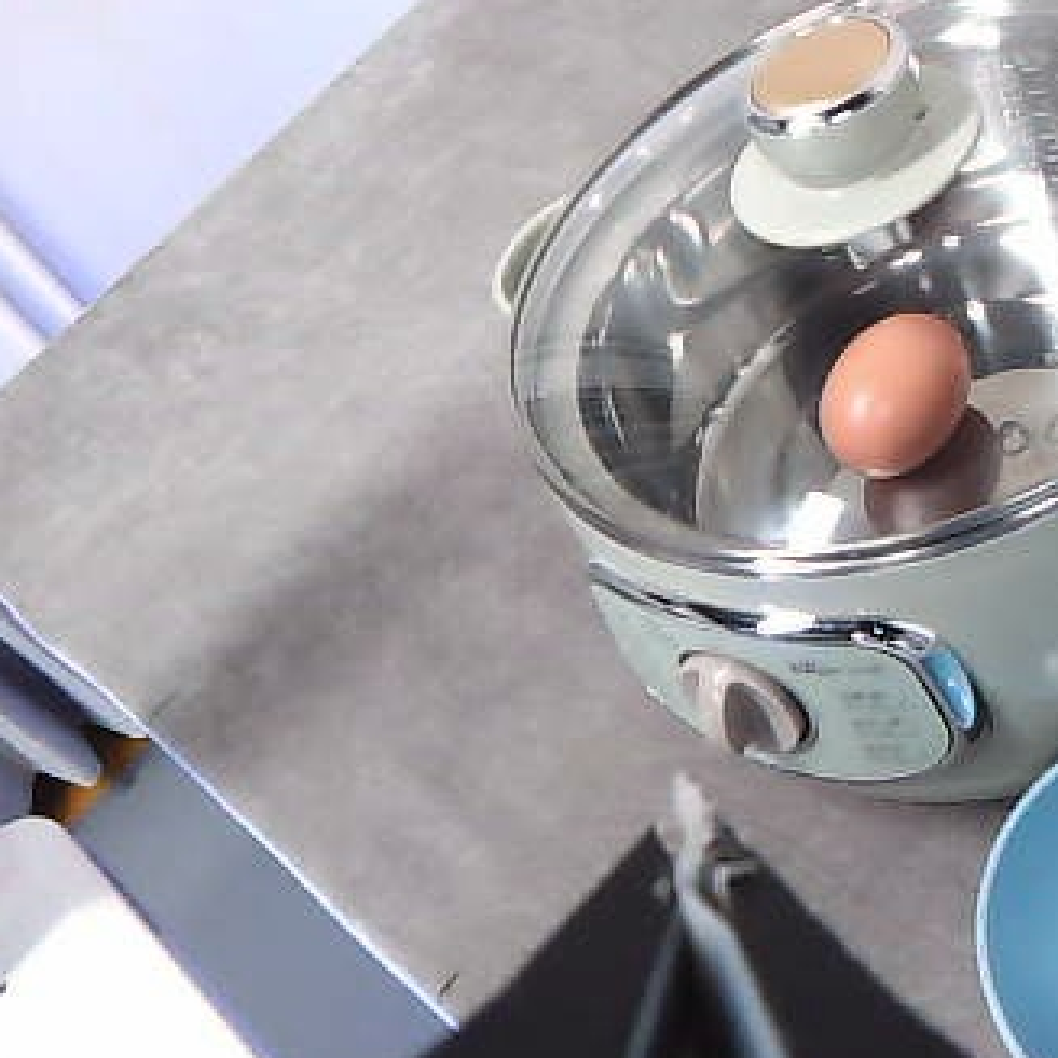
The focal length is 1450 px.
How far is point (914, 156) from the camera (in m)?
0.38
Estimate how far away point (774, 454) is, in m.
0.51
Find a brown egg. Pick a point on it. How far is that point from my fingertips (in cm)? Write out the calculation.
Where the fingertips would meet: at (691, 859), depth ≈ 13.4 cm
Brown egg: at (894, 402), depth ≈ 44.9 cm
Forward = object depth − fingertip depth = 44.9 − 13.4 = 31.5 cm
Right of the fingertips ≈ 6.2 cm
Down from the fingertips ≈ -8.0 cm
Distance = √(forward² + right² + down²) = √(31.5² + 6.2² + (-8.0)²) = 33.1 cm
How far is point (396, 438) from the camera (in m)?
0.68
